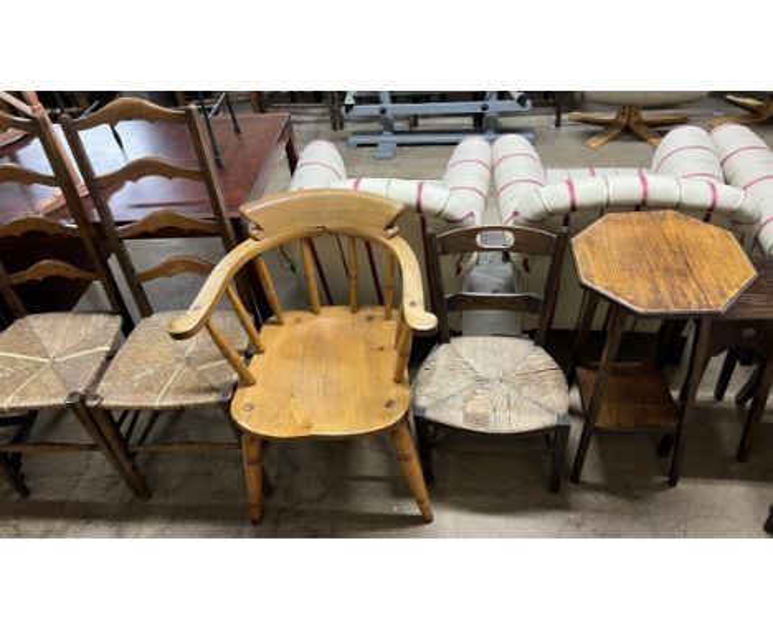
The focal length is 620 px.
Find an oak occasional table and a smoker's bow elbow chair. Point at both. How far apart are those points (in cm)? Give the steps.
Oak occasional table: pixel (651, 291), depth ≈ 125.6 cm
Smoker's bow elbow chair: pixel (321, 339), depth ≈ 159.4 cm
Gap across the image ≈ 71.1 cm
Depth gap = 159.4 - 125.6 = 33.8 cm
Total distance = √(gap across the image² + depth gap²) = √(71.1² + 33.8²) = 78.7 cm
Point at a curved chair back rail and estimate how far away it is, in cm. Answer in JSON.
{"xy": [301, 230], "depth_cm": 151.4}
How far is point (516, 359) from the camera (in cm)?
157.7
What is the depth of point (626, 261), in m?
1.332
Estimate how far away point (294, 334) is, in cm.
161.7
